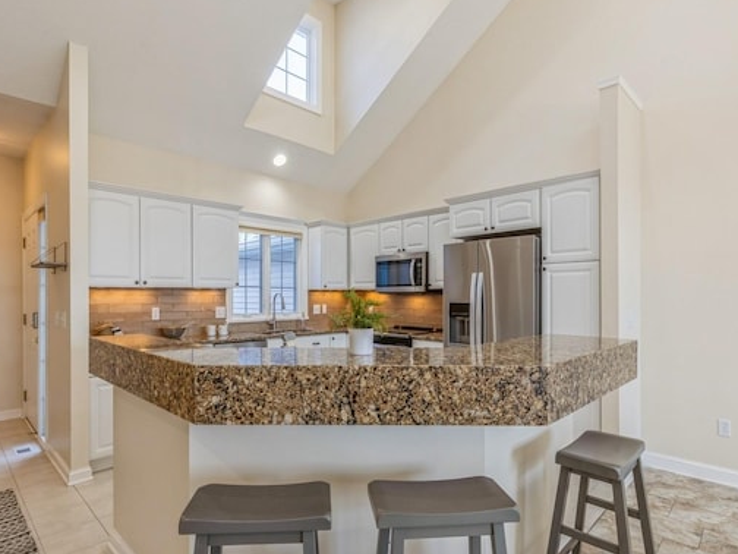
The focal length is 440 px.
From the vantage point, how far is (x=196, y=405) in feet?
4.09

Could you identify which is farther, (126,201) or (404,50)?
(404,50)

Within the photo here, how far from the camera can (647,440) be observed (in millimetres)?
3597

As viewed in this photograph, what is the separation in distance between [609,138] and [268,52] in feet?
9.54

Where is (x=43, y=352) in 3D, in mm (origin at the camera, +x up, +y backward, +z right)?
(-727, -4106, -3123)

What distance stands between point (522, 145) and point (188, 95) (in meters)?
3.19

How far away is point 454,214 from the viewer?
448cm

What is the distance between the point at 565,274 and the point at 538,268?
0.23 meters

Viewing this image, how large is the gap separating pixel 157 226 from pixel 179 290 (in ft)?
2.49

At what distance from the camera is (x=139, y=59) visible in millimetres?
3619

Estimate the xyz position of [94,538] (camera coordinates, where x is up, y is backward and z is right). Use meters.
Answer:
(-1.48, -2.38, -1.55)

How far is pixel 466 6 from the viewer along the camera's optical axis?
440cm

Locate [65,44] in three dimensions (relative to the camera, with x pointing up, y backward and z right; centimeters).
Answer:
(169, -326, -223)

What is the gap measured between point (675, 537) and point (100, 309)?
4.60 metres

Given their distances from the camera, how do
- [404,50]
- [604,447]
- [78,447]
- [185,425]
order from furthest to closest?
[404,50]
[78,447]
[604,447]
[185,425]

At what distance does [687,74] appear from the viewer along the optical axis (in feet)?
11.5

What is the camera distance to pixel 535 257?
12.3 feet

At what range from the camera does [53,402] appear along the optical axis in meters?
3.62

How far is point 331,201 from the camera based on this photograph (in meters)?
6.01

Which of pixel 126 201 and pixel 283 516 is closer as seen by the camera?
pixel 283 516

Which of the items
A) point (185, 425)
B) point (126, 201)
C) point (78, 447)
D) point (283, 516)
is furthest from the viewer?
point (126, 201)

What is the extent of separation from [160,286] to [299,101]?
8.54 feet
